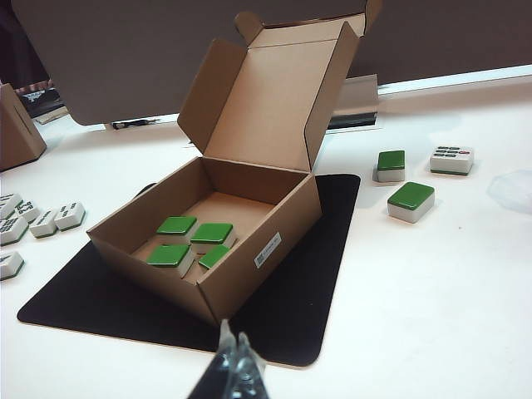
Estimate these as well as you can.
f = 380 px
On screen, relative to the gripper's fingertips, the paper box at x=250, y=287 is higher.
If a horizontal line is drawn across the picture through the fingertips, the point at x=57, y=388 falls below it.
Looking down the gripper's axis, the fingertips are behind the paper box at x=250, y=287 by 21.1 centimeters.
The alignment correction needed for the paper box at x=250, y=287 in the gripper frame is 1.5 centimeters left and 19.0 centimeters down.
